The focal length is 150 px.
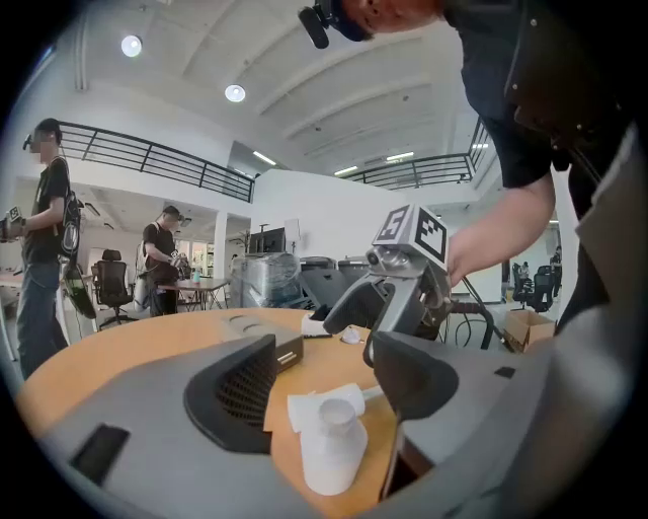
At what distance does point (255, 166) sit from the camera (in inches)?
267.37

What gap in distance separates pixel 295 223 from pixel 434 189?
4130 mm

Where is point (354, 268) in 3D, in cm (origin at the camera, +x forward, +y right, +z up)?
(191.2, 40.9, -16.0)

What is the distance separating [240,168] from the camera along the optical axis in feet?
20.883

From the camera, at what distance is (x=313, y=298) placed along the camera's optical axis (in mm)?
1086

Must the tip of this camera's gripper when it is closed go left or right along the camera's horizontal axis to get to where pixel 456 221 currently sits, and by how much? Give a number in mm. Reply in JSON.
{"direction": "right", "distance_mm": 4717}

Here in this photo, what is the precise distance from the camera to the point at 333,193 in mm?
3393

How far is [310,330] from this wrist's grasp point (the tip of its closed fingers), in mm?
536

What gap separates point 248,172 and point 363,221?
6.886 meters

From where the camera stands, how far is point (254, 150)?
5.311 metres

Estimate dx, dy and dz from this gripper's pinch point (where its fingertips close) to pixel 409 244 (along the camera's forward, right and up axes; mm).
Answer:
(51, 91, 66)

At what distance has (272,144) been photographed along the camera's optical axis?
580.3cm

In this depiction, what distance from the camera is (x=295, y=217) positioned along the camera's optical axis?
13.005ft

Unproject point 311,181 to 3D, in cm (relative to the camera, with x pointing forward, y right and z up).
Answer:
(376.3, -29.8, 192.8)

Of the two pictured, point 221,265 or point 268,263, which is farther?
point 221,265

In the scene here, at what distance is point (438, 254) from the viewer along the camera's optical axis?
0.539ft

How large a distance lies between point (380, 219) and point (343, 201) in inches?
36.46

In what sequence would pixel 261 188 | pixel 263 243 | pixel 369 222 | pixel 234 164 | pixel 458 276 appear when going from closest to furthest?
1. pixel 458 276
2. pixel 369 222
3. pixel 263 243
4. pixel 261 188
5. pixel 234 164

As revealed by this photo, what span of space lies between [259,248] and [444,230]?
403.4 cm

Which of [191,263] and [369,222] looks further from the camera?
[191,263]

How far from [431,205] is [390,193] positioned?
212.8cm

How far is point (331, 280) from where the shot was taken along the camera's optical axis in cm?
137.5

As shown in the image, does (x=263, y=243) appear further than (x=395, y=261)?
Yes

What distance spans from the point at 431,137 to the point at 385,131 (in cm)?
218.0

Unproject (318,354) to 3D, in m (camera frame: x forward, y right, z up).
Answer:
(0.444, -0.014, -0.320)

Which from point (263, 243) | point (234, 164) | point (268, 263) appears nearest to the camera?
point (268, 263)

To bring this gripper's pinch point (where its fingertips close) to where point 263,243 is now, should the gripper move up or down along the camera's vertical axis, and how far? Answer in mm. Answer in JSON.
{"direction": "up", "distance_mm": 359}
